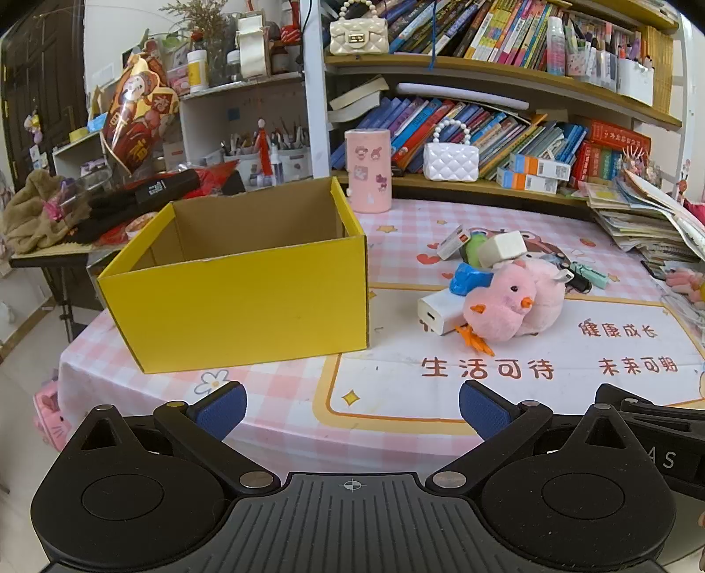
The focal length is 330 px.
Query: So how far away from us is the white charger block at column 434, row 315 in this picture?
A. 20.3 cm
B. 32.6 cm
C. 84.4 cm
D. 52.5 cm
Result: B. 32.6 cm
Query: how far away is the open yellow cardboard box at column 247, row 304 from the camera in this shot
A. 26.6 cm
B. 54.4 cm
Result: A. 26.6 cm
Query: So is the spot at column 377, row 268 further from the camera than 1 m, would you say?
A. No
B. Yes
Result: A. No
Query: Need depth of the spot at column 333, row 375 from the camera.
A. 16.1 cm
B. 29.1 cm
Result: B. 29.1 cm
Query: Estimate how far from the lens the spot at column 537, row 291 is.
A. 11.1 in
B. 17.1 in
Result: A. 11.1 in
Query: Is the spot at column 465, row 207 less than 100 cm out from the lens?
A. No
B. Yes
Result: B. Yes
